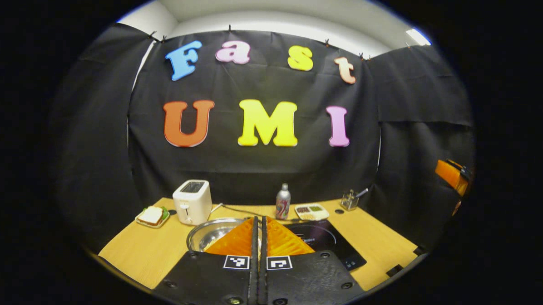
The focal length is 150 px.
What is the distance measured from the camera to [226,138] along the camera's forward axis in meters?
0.769

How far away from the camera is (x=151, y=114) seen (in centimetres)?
65.6

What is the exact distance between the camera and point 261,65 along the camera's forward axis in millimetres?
791

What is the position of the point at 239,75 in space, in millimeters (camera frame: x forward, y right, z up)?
(767, -192, 548)

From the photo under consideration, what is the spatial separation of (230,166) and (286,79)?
2.305 ft

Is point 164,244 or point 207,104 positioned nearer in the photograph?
point 164,244

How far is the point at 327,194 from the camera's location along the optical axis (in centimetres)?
86.0

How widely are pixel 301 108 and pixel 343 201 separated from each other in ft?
2.169

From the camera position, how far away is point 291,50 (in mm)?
824

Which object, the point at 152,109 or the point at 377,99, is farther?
the point at 377,99

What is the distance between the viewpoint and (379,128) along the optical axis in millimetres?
850

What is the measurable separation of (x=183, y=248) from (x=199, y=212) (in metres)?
0.183

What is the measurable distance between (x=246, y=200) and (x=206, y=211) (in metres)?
0.310

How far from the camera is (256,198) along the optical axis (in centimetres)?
81.8

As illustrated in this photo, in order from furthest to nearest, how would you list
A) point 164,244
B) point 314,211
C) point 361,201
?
point 361,201 > point 314,211 > point 164,244

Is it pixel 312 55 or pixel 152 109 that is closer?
pixel 152 109

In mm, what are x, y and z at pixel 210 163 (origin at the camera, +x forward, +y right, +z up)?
(753, -335, -71)

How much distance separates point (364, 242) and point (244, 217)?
514 mm

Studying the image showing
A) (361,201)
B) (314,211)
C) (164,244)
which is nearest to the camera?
(164,244)

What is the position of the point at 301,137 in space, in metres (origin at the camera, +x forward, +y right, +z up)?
(0.863, 0.181, 0.100)

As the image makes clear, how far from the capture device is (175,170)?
70.5 centimetres

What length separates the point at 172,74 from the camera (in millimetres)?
665

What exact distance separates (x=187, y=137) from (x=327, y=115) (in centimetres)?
88.5
